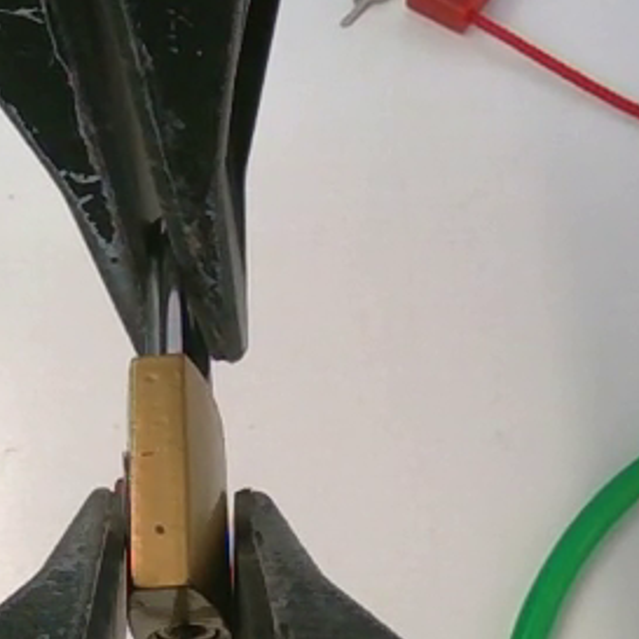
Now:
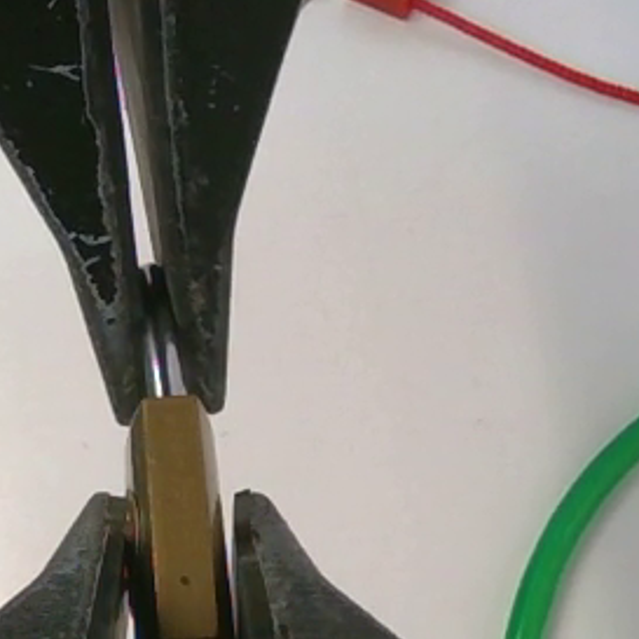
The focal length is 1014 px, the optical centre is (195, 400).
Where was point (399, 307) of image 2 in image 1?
[431, 318]
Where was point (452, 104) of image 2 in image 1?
[501, 121]
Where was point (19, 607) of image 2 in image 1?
on the gripper
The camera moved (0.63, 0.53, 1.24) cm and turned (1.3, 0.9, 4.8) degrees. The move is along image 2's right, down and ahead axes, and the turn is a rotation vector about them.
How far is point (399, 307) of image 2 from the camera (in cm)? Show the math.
In image 1: (431, 318)
Lens distortion: small
Corrected for the turn = (431, 318) rotated by (-1.3, -0.9, -4.8) degrees = (407, 323)
Shift in y = 323 - 307 = 16 px
Pixels from centre = 323 - 400 = -77 px
Depth = (focal length * move down - pixels from centre * move ahead) / shift = (1014 * 0.53 - (-77) * 1.24) / 16 = (537.42 - (-95.48)) / 16 = 632.9 / 16 = 39.6 cm
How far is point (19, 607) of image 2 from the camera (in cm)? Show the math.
In image 1: it moves with the camera, so can't triangulate
Estimated depth ≈ 9.8 cm
